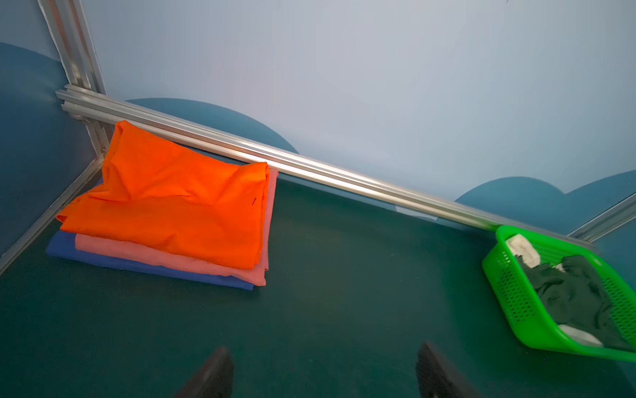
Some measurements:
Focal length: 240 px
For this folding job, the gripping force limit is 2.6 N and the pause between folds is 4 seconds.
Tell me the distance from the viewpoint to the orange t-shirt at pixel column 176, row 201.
0.335 m
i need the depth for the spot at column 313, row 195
0.537 m
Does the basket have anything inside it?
Yes, some crumpled fabric.
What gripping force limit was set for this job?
2.6 N
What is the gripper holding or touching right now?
Nothing that can be seen.
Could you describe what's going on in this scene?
A stack of folded cloth items in orange, pink and blue sits on a dark green surface at the left. At the right is a bright green plastic basket with dark and whitish fabric in it. Pale wall panels with blue rounded shapes and metal rails enclose the area.
